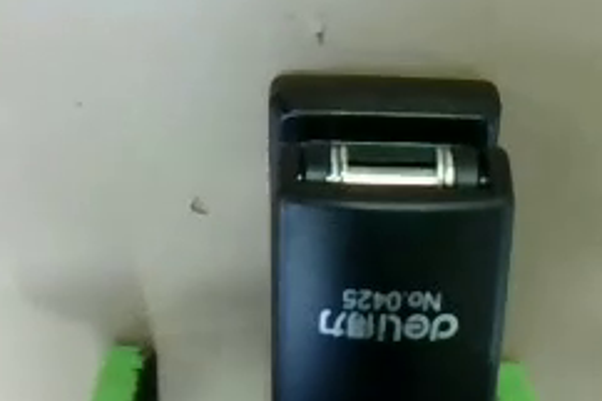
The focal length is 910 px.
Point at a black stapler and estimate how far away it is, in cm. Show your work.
Position in the image: (381, 377)
Endpoints: (273, 381), (499, 380)
Size in the image = √((499 - 273)² + (381 - 380)²) = 226 px
Real size ≈ 2.8 cm
Depth = focal length · real size / size in the image = 910 · 2.8 / 226 = 11.3 cm
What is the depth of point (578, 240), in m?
0.120
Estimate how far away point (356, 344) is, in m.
0.106
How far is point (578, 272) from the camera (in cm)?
12.2
